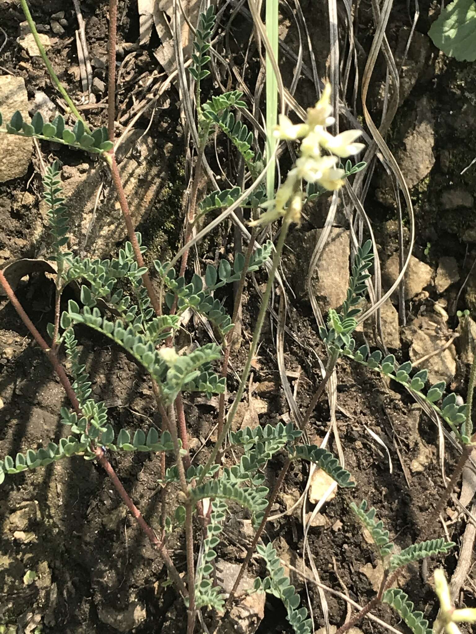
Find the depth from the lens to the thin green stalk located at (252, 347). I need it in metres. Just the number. 0.254
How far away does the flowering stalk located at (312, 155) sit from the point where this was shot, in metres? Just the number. 0.227
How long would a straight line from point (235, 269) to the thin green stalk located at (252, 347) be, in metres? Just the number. 0.065
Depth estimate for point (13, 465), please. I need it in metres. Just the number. 0.295
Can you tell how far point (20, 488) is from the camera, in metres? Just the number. 0.374
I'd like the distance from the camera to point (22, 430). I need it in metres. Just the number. 0.380
